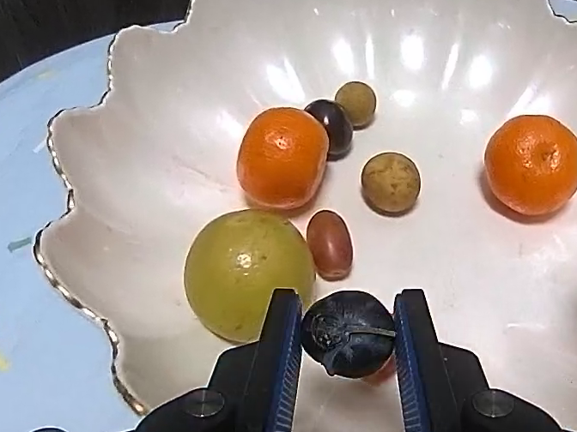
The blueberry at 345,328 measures 2.1 cm across.
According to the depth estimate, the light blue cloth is 18.2 cm from the camera.
